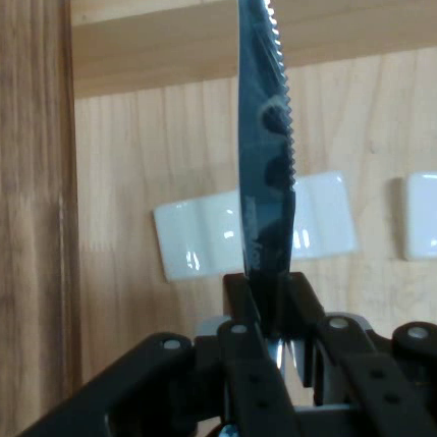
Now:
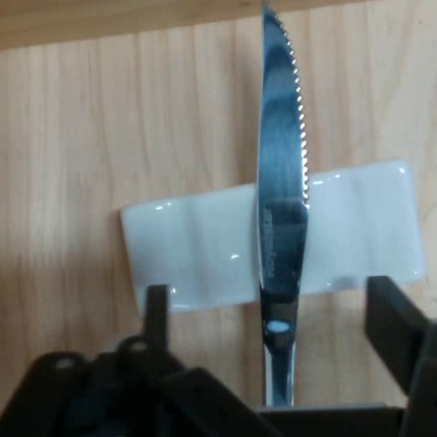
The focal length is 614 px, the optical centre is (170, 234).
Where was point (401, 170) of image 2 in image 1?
[338, 179]
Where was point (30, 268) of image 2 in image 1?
[90, 251]
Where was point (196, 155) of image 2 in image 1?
[204, 171]
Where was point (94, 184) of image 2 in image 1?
[134, 192]
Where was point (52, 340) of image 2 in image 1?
[106, 301]
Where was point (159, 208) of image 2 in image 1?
[179, 206]
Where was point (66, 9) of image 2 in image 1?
[116, 74]
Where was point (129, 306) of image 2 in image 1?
[160, 275]
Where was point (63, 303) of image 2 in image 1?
[114, 274]
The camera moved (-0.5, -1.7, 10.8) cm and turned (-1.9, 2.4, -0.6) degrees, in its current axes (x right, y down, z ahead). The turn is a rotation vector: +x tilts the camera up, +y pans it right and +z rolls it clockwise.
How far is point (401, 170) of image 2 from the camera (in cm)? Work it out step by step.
Same point in image 1: (338, 179)
Lens distortion: small
Without the rotation = (338, 179) rotated by (1.9, -2.4, 0.6) degrees = (312, 161)
Shift in x = 312 - 401 = -89 px
Pixels from centre = 312 - 170 = 142 px
Depth = (focal length * move right - pixels from centre * move ahead) / shift = (614 * (-0.5) - 142 * 10.8) / (-89) = (-307 - 1533.6) / (-89) = -1840.6 / (-89) = 20.7 cm
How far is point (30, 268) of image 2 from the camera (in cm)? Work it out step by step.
Same point in image 1: (90, 251)
Lens distortion: small
Without the rotation = (90, 251) rotated by (1.9, -2.4, 0.6) degrees = (64, 230)
Shift in y = 230 - 268 = -38 px
Pixels from centre = 230 - 234 = -4 px
Depth = (focal length * move down - pixels from centre * move ahead) / shift = (614 * (-1.7) - (-4) * 10.8) / (-38) = (-1043.8 - (-43.2)) / (-38) = -1000.6 / (-38) = 26.3 cm
